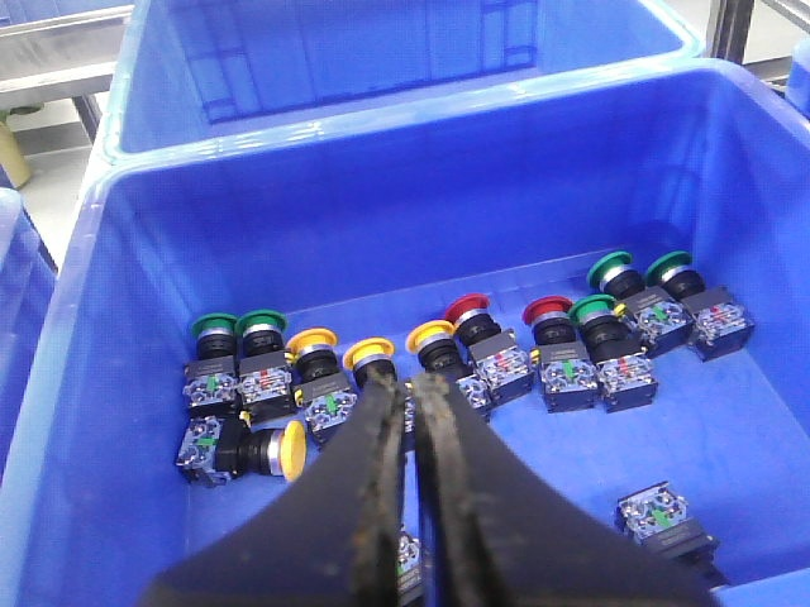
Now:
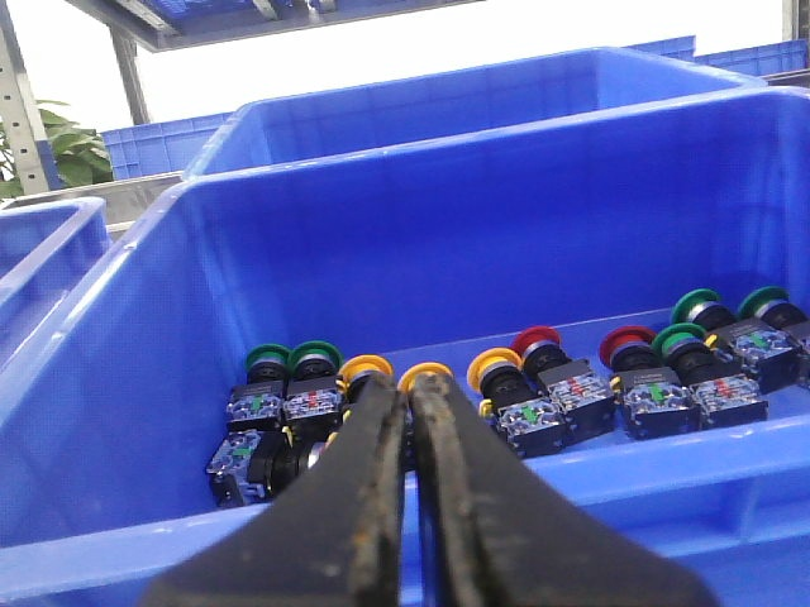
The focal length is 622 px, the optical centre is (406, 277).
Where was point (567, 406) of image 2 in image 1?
[493, 383]
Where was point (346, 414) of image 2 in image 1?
[296, 394]
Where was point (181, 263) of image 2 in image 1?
[121, 277]
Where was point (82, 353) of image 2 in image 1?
[60, 459]
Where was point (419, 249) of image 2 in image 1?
[358, 221]
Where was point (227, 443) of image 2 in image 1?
[190, 431]
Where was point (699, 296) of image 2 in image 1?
[615, 259]
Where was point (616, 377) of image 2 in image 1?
[536, 350]
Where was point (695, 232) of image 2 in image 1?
[619, 192]
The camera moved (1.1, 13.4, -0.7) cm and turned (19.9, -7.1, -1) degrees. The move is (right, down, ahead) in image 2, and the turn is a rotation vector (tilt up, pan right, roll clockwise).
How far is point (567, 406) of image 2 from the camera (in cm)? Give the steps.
Match in image 1: (493, 383)
Lens distortion: small
Without the rotation = (493, 383) rotated by (-19.9, 7.1, 1) degrees = (588, 640)
Disparity in y = 640 - 406 = 234 px
Pixels from centre = 640 - 277 = 363 px
Depth = (focal length × move down - pixels from centre × move ahead) / disparity = (622 × 13.4 - 363 × (-0.7)) / 234 = (8334.8 - (-254.1)) / 234 = 8588.9 / 234 = 36.7 cm
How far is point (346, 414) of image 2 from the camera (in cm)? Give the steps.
Match in image 1: (296, 394)
Lens distortion: small
Without the rotation = (296, 394) rotated by (-19.9, 7.1, 1) degrees = (361, 639)
Disparity in y = 639 - 414 = 225 px
Pixels from centre = 639 - 277 = 362 px
Depth = (focal length × move down - pixels from centre × move ahead) / disparity = (622 × 13.4 - 362 × (-0.7)) / 225 = (8334.8 - (-253.4)) / 225 = 8588.2 / 225 = 38.2 cm
